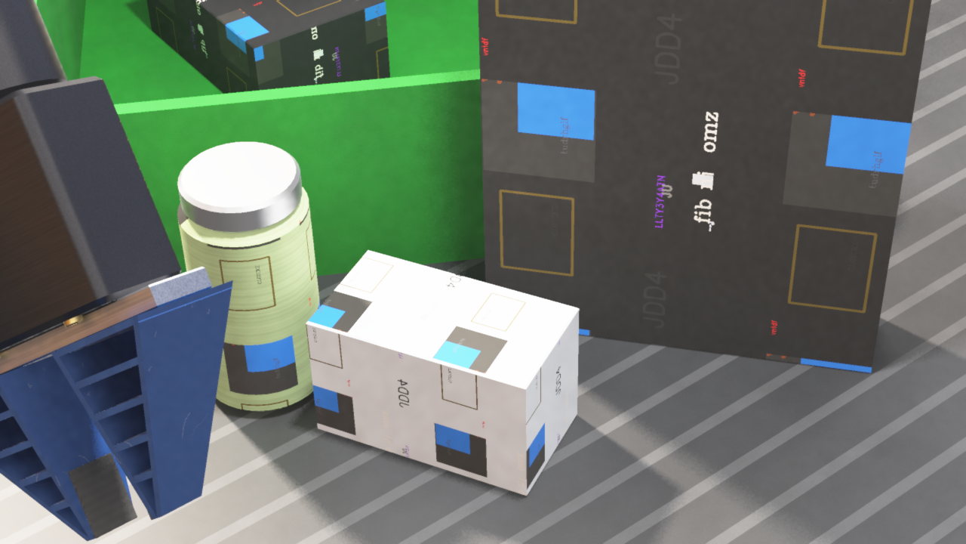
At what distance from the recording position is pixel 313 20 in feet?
3.46

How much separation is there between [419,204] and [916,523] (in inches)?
12.60

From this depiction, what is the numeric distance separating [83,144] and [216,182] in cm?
37.5

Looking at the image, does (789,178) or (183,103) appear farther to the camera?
(183,103)

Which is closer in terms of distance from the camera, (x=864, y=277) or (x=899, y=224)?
(x=864, y=277)

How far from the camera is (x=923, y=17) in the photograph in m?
0.74

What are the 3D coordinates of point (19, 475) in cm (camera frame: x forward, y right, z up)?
(44.7, -12.5, -5.5)

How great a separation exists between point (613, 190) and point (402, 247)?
15.7 cm

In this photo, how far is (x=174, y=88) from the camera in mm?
1106

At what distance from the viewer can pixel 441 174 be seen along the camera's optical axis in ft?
3.01

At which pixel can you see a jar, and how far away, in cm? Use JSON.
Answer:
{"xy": [265, 261], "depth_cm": 79.6}

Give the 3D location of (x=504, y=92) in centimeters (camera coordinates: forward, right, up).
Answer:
(81.8, 1.1, 8.8)

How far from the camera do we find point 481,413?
0.79 m

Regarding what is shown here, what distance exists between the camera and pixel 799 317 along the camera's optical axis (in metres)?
0.86

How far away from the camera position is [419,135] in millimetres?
901

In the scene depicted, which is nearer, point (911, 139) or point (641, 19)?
point (641, 19)

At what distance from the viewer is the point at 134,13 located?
1187 millimetres

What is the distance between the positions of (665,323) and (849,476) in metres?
0.13
